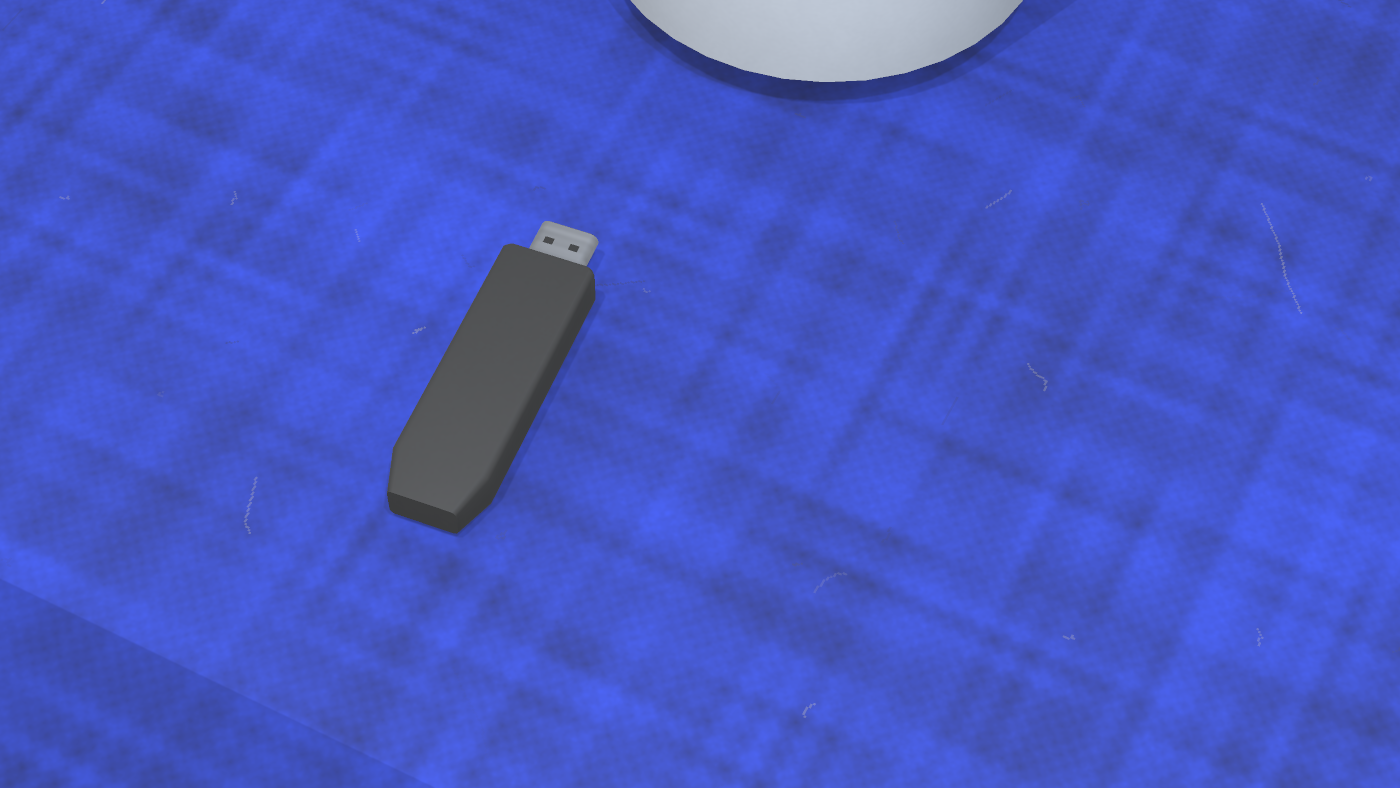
From this vantage point, how far off is the plug at (492, 379)? -> It's 12.3 in away.
Camera-to-spot at (870, 1) range? -> Close to 13.0 in.
What's the depth of the spot at (416, 441) in this frame? -> I'd estimate 12.1 in.
Distance from the spot at (995, 8) to the spot at (307, 679)? -> Roughly 5.4 in in a straight line.
Which is the closer of the two, the spot at (307, 679) or the spot at (995, 8)? -> Should be the spot at (307, 679).
